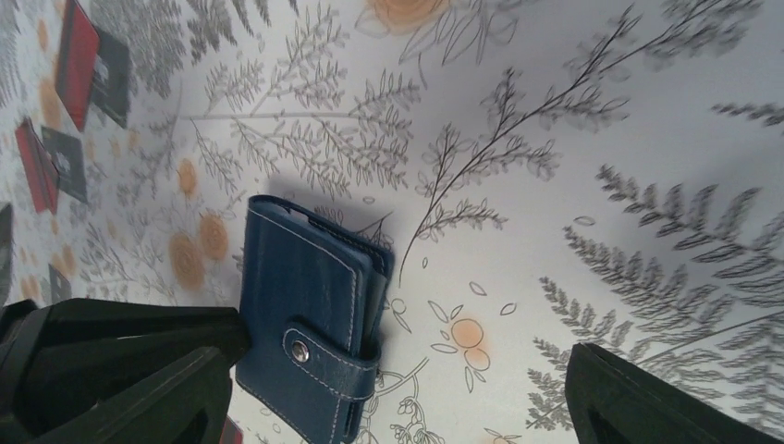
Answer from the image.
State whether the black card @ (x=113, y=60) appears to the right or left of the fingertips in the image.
Left
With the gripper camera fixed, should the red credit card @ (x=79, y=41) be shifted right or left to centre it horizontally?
Right
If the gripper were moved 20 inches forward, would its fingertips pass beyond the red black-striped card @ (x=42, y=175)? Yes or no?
Yes
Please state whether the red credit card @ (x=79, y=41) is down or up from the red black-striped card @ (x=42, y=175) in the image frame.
Up
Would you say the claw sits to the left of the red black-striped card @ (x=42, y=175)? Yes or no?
No
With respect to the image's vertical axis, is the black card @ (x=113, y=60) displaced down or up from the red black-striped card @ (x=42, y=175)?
Up
